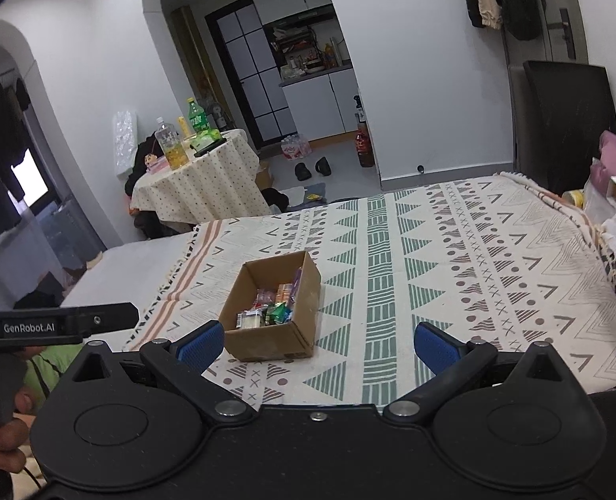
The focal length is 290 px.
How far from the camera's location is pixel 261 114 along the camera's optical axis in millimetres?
3250

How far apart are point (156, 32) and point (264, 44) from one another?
5.361 ft

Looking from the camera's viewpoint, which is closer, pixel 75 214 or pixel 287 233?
pixel 287 233

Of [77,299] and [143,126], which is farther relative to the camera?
[143,126]

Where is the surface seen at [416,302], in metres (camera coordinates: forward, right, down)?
(0.509, 0.197, 0.096)

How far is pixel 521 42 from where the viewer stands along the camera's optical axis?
0.874 m

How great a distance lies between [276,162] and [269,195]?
1033mm

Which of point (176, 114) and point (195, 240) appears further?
point (176, 114)

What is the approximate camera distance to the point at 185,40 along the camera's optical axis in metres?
2.581

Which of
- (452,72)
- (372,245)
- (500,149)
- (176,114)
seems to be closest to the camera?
(372,245)

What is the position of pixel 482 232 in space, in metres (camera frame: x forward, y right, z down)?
(0.582, 0.391, -0.039)

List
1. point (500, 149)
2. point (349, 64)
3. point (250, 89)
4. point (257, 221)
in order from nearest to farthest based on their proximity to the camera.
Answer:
point (257, 221), point (500, 149), point (349, 64), point (250, 89)

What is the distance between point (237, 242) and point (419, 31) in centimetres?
139.9

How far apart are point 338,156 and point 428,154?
3.360 feet

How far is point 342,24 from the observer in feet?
4.000

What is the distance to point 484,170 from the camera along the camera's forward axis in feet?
5.028

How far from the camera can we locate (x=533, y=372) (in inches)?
2.49

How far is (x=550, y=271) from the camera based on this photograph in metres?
0.423

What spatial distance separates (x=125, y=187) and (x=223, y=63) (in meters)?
2.165

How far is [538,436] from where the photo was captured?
0.036 meters

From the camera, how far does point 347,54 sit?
2.598m

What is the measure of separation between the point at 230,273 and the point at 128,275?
546 millimetres

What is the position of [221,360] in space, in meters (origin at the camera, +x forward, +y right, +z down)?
(0.532, -0.171, 0.215)
